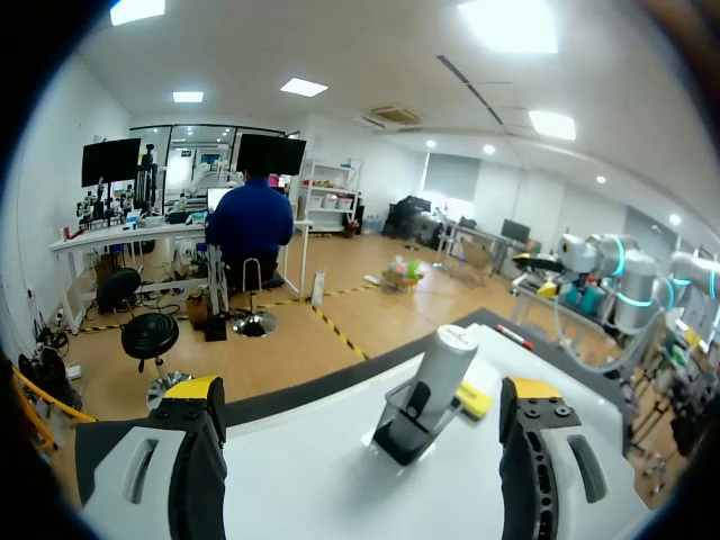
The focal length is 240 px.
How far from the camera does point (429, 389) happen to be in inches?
8.54

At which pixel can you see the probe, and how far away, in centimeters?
(439, 365), 20.8 centimeters

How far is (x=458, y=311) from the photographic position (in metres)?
2.59

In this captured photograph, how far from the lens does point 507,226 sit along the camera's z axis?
4141 mm

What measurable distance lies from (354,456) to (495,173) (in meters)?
5.53

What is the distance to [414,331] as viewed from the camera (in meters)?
2.06

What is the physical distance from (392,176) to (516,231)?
3.12m

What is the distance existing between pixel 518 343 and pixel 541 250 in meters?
4.45

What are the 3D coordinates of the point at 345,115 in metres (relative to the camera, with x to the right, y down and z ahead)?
(-0.394, -3.222, 3.895)

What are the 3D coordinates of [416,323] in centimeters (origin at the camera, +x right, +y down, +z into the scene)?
(48.2, 42.5, 219.7)

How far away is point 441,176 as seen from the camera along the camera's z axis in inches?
204.76

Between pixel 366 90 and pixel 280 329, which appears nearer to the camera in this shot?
pixel 280 329

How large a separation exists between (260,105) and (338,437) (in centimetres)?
509.2

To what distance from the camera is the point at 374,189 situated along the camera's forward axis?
5265 mm

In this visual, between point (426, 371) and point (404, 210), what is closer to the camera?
point (426, 371)

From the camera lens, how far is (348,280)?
2850mm

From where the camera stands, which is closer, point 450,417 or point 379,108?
point 450,417

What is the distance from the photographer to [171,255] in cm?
237.1
